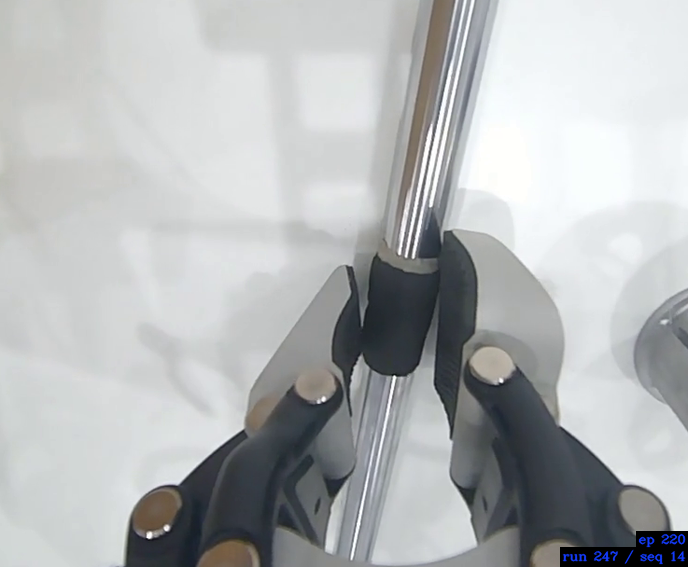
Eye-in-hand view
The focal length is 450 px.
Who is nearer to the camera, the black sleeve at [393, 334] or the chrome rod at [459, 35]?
The chrome rod.
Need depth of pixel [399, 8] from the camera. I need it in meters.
0.113 meters.
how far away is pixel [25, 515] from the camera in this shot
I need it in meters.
0.214 meters.
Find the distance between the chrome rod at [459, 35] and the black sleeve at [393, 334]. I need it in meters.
0.078 meters.
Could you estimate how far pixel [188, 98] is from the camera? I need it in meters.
0.133 meters.
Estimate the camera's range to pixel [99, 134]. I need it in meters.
0.142 meters.
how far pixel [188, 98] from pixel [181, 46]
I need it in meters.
0.014 meters.
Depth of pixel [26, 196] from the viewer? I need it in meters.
0.154 meters.
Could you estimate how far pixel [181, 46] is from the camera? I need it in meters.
0.127 meters.
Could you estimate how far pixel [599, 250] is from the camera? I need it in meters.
0.127 meters.
